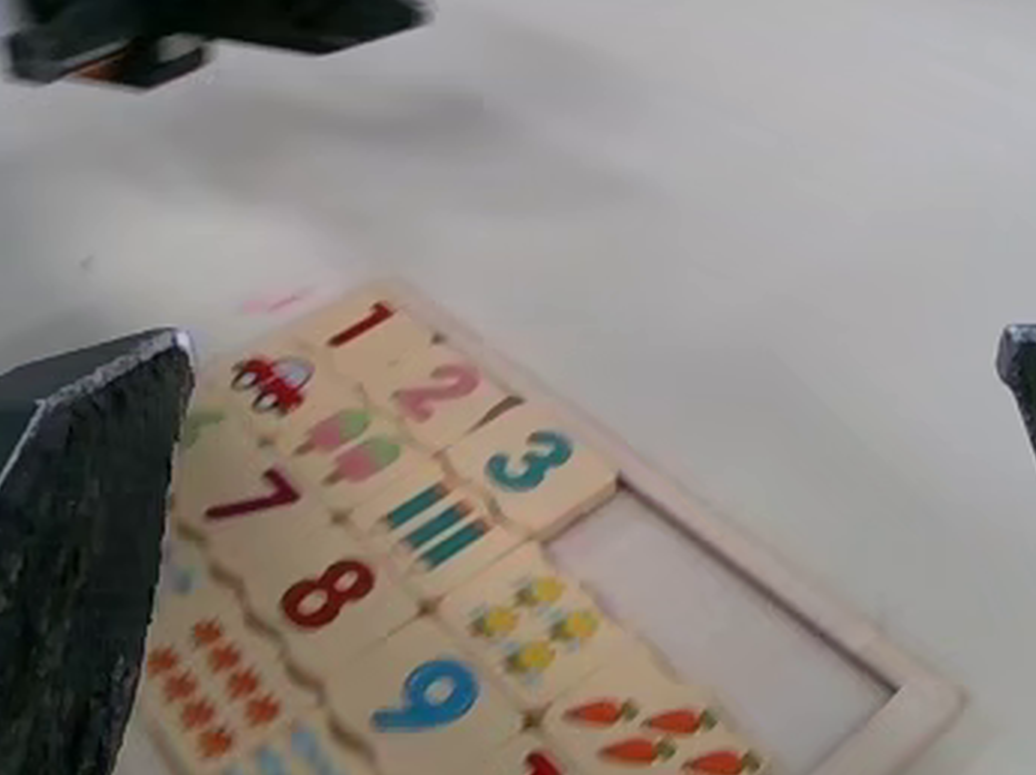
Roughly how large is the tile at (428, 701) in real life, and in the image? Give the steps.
Physical span ≈ 2.6 cm
Edges: (365, 750), (475, 666)
Span in pixels = √((475 - 365)² + (750 - 666)²) = 138 px
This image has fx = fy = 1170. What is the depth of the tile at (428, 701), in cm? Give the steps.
Distance from the camera = focal length · physical span / span in pixels = 1170 · 2.6 / 138 = 22.0 cm
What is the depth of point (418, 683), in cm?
23.1
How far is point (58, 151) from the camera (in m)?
0.455
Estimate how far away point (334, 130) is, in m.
0.434
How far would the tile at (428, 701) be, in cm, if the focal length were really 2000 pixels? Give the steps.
Distance from the camera = focal length · physical span / span in pixels = 2000 · 2.6 / 138 = 37.7 cm
